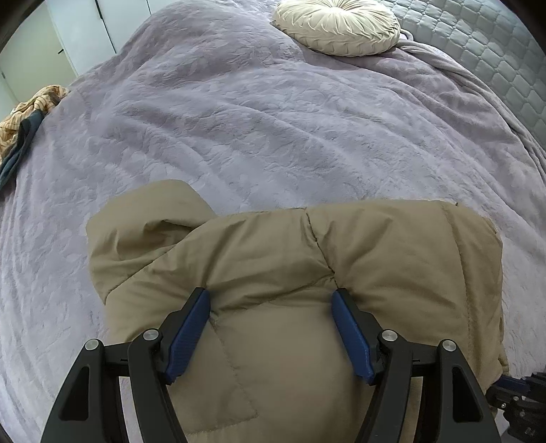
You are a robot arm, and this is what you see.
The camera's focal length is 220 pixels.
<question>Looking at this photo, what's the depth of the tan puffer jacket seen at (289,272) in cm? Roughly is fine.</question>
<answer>12 cm</answer>
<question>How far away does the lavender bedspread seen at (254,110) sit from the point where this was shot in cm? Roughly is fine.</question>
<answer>32 cm</answer>
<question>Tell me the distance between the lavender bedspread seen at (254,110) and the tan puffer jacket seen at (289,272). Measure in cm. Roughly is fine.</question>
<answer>29 cm</answer>
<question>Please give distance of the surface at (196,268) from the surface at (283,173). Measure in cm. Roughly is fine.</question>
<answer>18 cm</answer>
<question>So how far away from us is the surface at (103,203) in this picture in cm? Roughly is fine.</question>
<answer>25 cm</answer>
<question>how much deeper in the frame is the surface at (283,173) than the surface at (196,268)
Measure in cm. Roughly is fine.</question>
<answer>14 cm</answer>
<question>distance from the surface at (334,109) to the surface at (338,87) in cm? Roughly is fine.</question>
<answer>9 cm</answer>
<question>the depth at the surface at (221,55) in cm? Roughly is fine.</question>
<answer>38 cm</answer>
